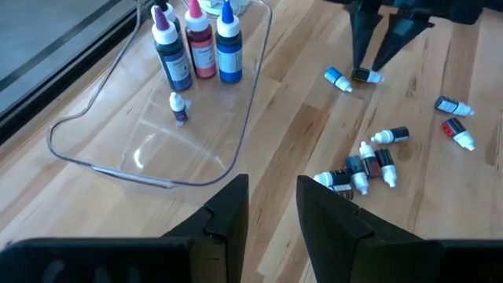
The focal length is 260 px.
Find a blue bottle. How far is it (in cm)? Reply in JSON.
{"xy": [229, 36], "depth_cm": 31.7}
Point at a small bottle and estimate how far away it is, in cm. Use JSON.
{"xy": [454, 107], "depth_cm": 36.4}
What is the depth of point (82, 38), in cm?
162.3
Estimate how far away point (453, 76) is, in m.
0.414
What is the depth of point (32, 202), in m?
0.300
